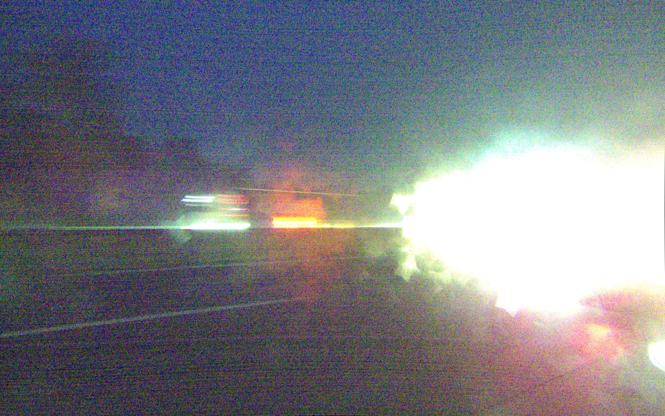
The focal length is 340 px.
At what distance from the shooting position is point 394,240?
13107 millimetres

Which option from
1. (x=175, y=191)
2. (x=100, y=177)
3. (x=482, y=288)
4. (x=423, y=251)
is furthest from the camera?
(x=175, y=191)

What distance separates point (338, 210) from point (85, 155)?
3147cm

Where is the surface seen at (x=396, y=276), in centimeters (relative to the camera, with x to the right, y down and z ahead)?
(140, 144, 780)

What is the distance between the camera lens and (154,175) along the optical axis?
49495 millimetres

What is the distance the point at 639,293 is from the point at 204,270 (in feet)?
29.1

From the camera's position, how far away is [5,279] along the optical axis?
685 cm

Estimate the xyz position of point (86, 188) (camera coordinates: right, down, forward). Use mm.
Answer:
(-29923, -2500, 41108)

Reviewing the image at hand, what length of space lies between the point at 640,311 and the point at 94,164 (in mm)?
49893

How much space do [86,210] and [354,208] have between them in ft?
107

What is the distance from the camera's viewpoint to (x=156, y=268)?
8.15 meters

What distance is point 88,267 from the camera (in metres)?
7.99

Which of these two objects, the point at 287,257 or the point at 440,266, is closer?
the point at 440,266

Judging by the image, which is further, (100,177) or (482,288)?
(100,177)

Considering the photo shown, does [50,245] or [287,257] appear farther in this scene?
[287,257]

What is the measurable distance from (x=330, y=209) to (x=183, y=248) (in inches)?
1028

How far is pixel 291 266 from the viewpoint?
851cm

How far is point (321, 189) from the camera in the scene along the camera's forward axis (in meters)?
34.5

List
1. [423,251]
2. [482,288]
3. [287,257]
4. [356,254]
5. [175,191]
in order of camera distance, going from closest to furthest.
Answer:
[482,288] < [287,257] < [356,254] < [423,251] < [175,191]

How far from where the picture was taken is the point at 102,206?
42.7 m

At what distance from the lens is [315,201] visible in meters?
34.0

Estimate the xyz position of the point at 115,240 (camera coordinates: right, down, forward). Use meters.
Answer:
(-5.56, 0.74, 8.64)

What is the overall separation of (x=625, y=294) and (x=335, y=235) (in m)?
7.71
